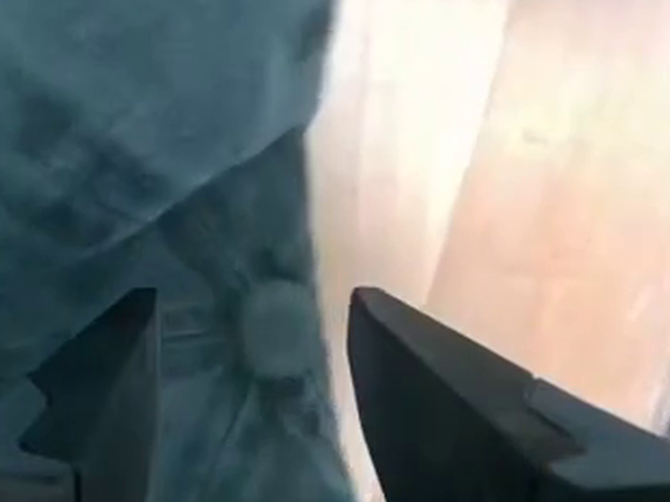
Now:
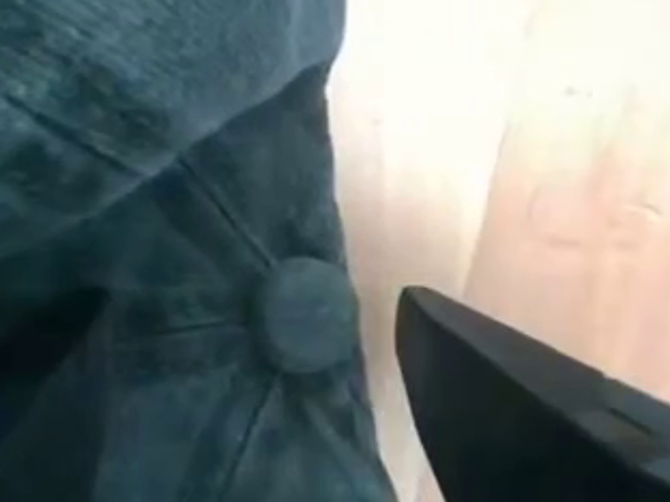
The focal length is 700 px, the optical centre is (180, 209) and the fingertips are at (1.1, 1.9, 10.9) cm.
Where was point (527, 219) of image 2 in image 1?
[482, 248]
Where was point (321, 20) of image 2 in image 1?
[299, 93]
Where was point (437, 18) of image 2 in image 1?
[412, 72]
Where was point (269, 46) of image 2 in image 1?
[251, 121]
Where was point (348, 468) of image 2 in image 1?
[313, 462]
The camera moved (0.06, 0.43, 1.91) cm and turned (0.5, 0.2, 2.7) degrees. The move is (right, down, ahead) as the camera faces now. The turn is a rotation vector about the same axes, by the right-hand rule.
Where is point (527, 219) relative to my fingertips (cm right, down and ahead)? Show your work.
Match in image 1: (482, 248)
Lens distortion: small
With the camera's turn undone = (482, 248) rotated by (-0.5, -0.2, -2.7) degrees = (481, 240)
Parallax in x = 481 - 527 = -46 px
Pixels from centre = 481 - 180 = 301 px
Depth = (focal length * move right - pixels from centre * move ahead) / parallax = (700 * 0.06 - 301 * 1.91) / (-46) = (42 - 574.91) / (-46) = -532.91 / (-46) = 11.6 cm
Right of the camera = (x - centre x) * depth / focal length = (527 - 180) * 11.6 / 700 = 5.8 cm
Down from the camera = (y - centre y) * depth / focal length = (219 - 209) * 11.6 / 700 = 0.2 cm
From the fingertips = (right, down, depth) - fingertips = (5.8, 0.2, 11.6) - (1.1, 1.9, 10.9) = (4.7, -1.7, 0.7) cm
Between the fingers? maybe
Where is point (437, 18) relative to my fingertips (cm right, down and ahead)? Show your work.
Match in image 1: (412, 72)
Lens distortion: small
With the camera's turn undone = (412, 72) rotated by (-0.5, -0.2, -2.7) degrees = (402, 68)
Parallax in y = 68 - 18 = 50 px
Pixels from centre = 68 - 209 = -141 px
Depth = (focal length * move down - pixels from centre * move ahead) / parallax = (700 * 0.43 - (-141) * 1.91) / 50 = (301 - (-269.31)) / 50 = 570.31 / 50 = 11.4 cm
Right of the camera = (x - centre x) * depth / focal length = (437 - 180) * 11.4 / 700 = 4.2 cm
Down from the camera = (y - centre y) * depth / focal length = (18 - 209) * 11.4 / 700 = -3.1 cm
From the fingertips = (right, down, depth) - fingertips = (4.2, -3.1, 11.4) - (1.1, 1.9, 10.9) = (3.1, -5.0, 0.5) cm
Between the fingers? no
